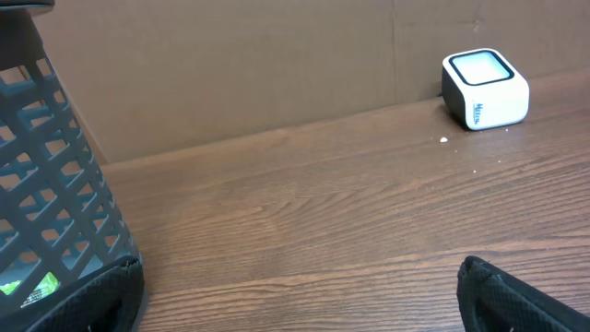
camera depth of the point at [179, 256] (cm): 36.2
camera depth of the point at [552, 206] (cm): 30.3
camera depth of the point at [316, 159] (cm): 49.0
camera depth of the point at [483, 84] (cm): 44.0
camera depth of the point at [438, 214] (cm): 32.9
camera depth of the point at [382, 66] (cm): 57.2
